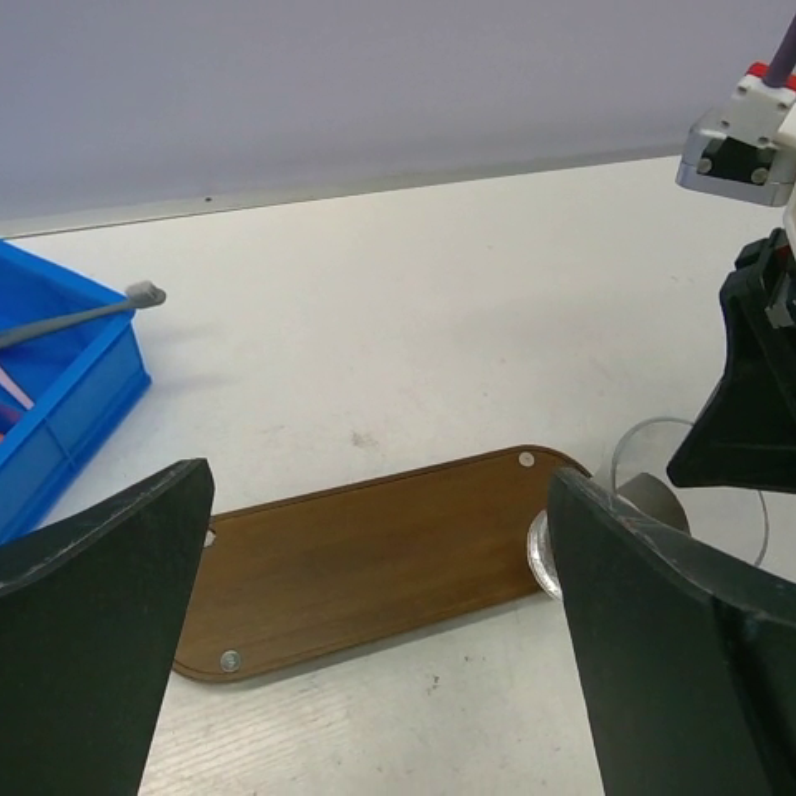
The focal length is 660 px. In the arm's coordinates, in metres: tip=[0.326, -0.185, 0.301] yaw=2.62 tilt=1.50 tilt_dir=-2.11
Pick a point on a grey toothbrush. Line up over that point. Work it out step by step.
Grey toothbrush: pixel (141, 294)
Going straight down, the gripper lands at: (320, 710)
Offset right in the picture ≈ -0.128 m
Offset up in the picture ≈ 0.205 m
Picture right, in the arm's axes = (cos(yaw), sin(yaw)) = (cos(2.62), sin(2.62)) = (-0.867, 0.498)
Picture up, in the arm's axes = (-sin(yaw), cos(yaw)) = (-0.498, -0.867)
Move = offset right · picture right + offset up · picture up = -0.128 · (-0.867, 0.498) + 0.205 · (-0.498, -0.867) = (0.009, -0.241) m
New position = tip + move = (0.326, -0.185) + (0.009, -0.241) = (0.335, -0.426) m
Length of the move = √(0.009² + (-0.241)²) = 0.241 m
Lined up to begin with (within 0.02 m)? 0.241 ≥ 0.02, so no
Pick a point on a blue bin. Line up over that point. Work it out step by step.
Blue bin: pixel (82, 373)
Going straight down, the gripper lands at: (320, 710)
Offset right in the picture ≈ -0.158 m
Offset up in the picture ≈ 0.163 m
Picture right, in the arm's axes = (cos(yaw), sin(yaw)) = (cos(2.62), sin(2.62)) = (-0.867, 0.498)
Picture up, in the arm's axes = (-sin(yaw), cos(yaw)) = (-0.498, -0.867)
Move = offset right · picture right + offset up · picture up = -0.158 · (-0.867, 0.498) + 0.163 · (-0.498, -0.867) = (0.056, -0.220) m
New position = tip + move = (0.326, -0.185) + (0.056, -0.220) = (0.382, -0.405) m
Length of the move = √(0.056² + (-0.220)²) = 0.227 m
Lined up to begin with (within 0.02 m)? 0.227 ≥ 0.02, so no
